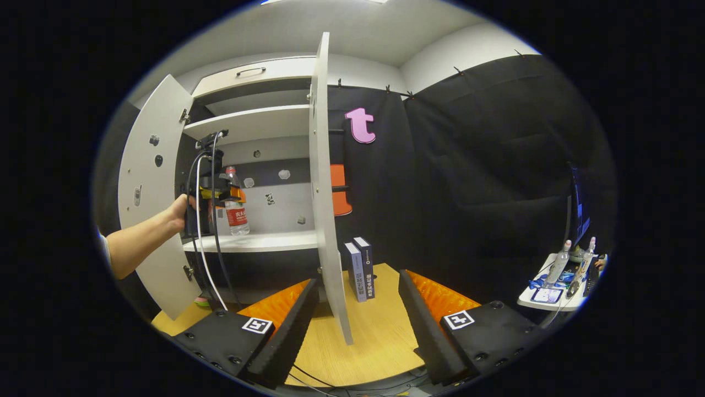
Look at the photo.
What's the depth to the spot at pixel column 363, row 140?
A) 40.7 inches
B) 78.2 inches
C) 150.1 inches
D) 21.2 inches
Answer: A
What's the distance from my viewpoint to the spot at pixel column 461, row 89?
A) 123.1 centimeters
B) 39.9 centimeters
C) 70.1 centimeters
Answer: C
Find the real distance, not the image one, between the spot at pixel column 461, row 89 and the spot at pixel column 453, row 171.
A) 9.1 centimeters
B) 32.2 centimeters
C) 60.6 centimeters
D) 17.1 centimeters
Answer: C
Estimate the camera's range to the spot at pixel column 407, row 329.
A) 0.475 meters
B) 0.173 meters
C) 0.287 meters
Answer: A
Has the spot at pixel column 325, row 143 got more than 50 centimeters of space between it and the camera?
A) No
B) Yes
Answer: A
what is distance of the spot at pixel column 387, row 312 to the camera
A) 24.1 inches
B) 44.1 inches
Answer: A
